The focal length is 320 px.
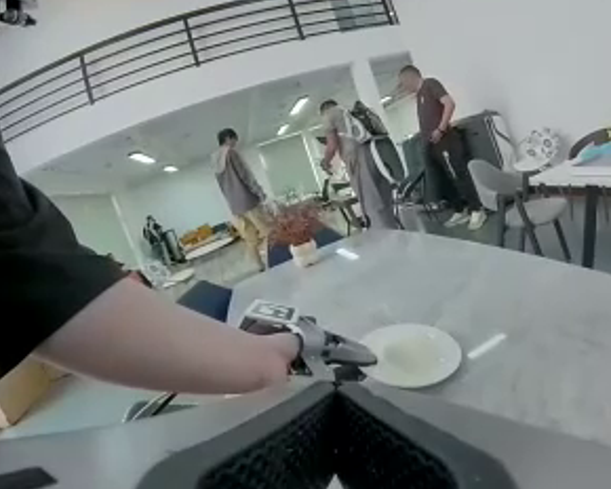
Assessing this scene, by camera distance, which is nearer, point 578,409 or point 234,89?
point 578,409

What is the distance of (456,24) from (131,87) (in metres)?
4.144

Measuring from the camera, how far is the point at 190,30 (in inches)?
144.01

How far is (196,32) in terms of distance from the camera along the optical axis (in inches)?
145.30

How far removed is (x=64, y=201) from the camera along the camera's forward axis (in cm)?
503.1

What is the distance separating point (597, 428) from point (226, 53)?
4.727 m

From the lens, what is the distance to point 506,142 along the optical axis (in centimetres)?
296.2

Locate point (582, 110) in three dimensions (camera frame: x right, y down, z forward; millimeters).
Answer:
(2448, -1186, 2095)

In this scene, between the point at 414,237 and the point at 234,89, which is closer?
the point at 414,237

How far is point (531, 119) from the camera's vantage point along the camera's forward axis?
2650mm

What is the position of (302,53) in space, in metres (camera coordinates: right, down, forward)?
(-0.083, -2.616, 3.976)

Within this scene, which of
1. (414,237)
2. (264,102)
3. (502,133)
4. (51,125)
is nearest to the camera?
(414,237)

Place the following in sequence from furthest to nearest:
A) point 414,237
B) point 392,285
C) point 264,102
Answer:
point 264,102
point 414,237
point 392,285

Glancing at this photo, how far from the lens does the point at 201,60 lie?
3785 mm

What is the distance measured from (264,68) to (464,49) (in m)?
2.573

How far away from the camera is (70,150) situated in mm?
3612

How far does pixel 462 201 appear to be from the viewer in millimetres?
3374

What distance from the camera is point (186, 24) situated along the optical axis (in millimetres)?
3607

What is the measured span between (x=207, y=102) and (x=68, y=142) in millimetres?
1916

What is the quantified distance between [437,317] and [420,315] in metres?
0.035

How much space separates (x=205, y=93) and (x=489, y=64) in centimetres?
347.9

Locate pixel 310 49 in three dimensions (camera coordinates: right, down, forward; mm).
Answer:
(32, -2697, 3987)

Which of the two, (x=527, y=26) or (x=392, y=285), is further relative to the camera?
(x=527, y=26)
